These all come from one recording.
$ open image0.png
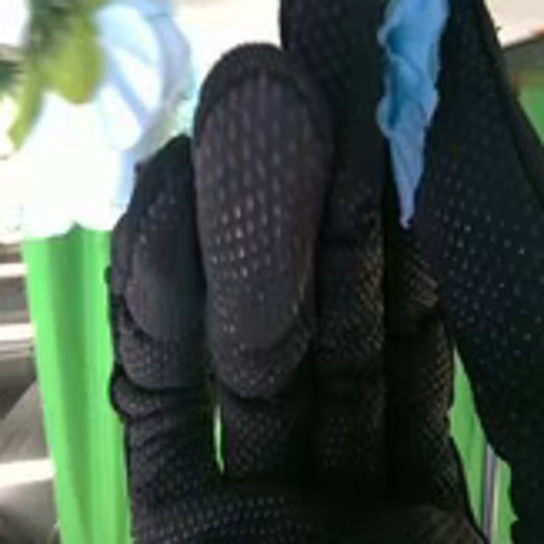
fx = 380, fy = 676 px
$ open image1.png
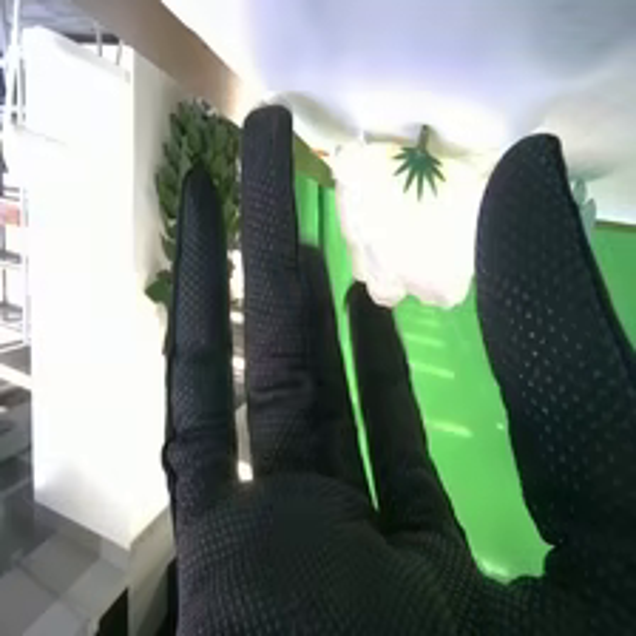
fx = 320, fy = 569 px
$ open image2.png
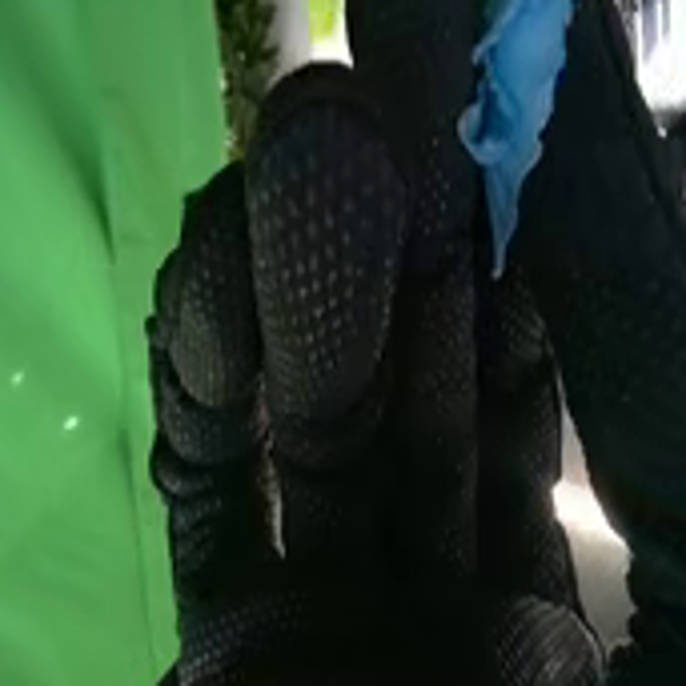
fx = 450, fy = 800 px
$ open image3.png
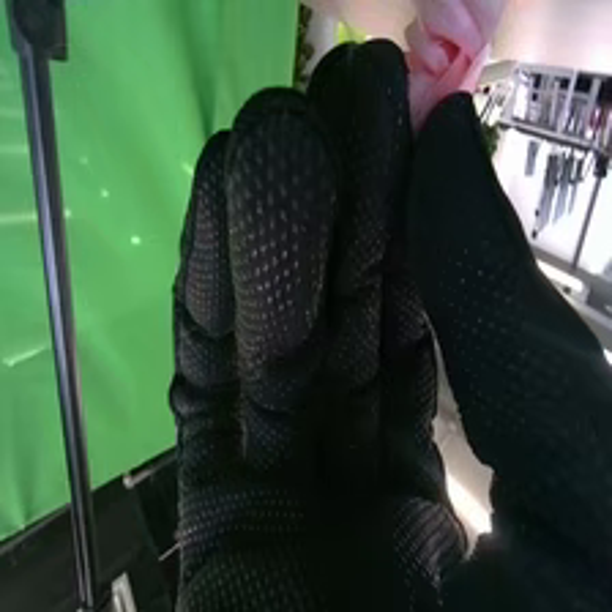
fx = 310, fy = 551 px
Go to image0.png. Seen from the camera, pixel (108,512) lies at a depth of 138 centimeters.
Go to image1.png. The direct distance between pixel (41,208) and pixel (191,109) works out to 128 centimeters.
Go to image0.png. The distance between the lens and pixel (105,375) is 130 centimeters.
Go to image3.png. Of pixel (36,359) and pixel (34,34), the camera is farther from pixel (36,359).
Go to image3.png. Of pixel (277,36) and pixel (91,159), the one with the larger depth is pixel (277,36).
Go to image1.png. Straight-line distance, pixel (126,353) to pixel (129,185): 75 centimeters.
